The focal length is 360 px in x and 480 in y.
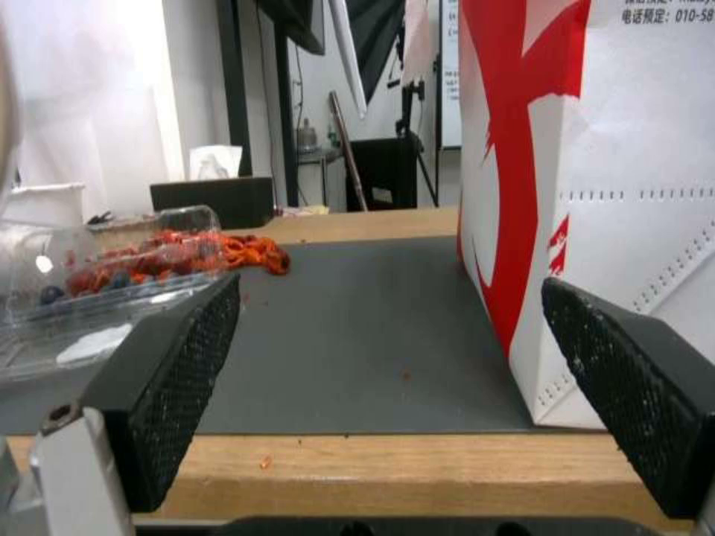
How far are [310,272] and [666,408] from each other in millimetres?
428

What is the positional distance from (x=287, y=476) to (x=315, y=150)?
177.2 cm

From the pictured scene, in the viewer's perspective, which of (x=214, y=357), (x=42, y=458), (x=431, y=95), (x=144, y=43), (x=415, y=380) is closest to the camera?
(x=42, y=458)

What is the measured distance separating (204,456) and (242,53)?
0.982 meters

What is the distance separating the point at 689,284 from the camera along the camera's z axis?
18.3cm

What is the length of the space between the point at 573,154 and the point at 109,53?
0.965 meters

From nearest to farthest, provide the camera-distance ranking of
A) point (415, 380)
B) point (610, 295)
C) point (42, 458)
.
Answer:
point (42, 458) < point (610, 295) < point (415, 380)

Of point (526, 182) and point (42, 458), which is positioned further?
point (526, 182)

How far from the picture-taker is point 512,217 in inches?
8.82

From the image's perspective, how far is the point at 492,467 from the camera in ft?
0.636

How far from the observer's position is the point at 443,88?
2.426 meters

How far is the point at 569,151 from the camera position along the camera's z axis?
0.173m

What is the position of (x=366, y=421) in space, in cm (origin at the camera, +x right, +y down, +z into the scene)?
(0.6, 7.5, 23.1)

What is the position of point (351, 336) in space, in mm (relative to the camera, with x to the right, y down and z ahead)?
(-5, 48, 327)

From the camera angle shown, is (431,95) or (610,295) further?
(431,95)

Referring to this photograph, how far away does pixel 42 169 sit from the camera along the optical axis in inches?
34.00

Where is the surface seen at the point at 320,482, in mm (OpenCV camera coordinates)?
(-21, 90, 199)

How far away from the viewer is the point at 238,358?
30.4 centimetres

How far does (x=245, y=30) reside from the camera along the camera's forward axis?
3.378 feet

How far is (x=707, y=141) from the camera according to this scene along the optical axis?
0.559 feet

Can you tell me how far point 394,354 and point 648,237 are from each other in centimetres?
17.7

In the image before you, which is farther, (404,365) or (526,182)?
(404,365)

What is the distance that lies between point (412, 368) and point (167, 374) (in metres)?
0.219
